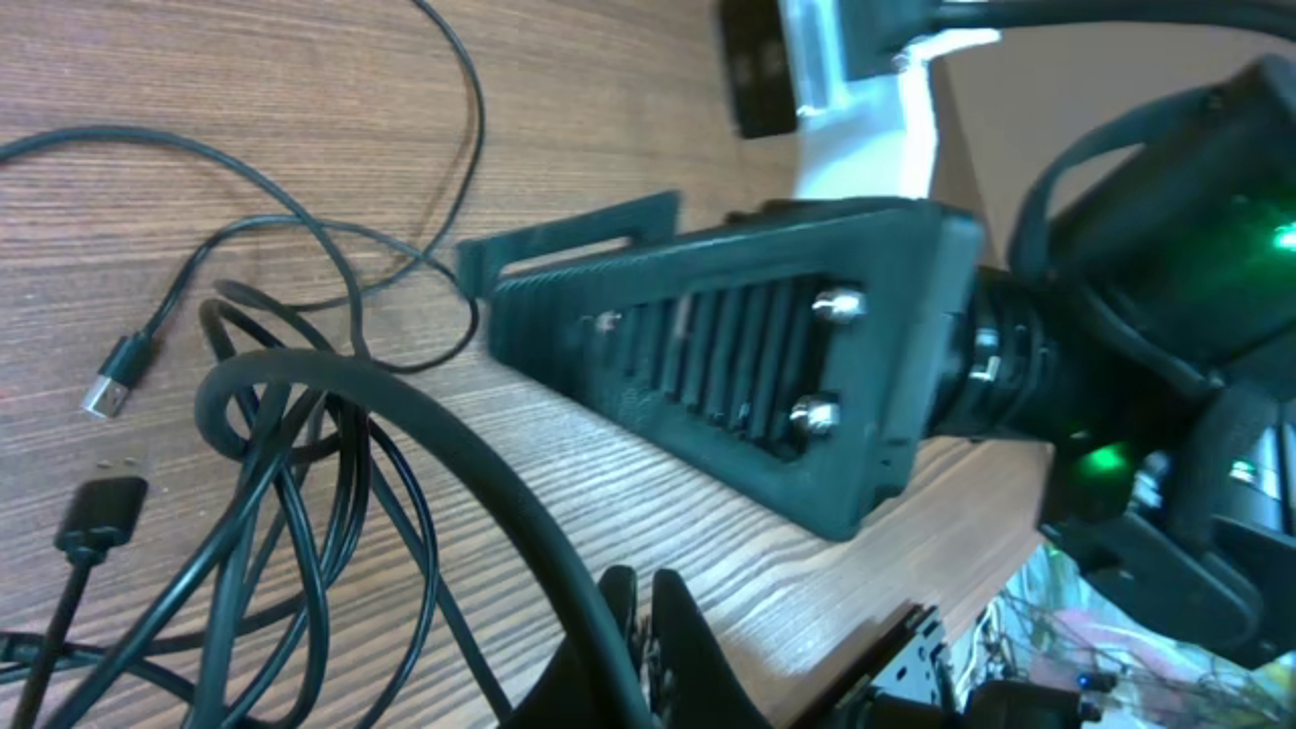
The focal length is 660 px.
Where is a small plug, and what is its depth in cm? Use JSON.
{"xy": [124, 367], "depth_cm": 24.2}
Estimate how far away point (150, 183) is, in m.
0.259
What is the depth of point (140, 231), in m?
0.255
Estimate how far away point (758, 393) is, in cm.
12.2
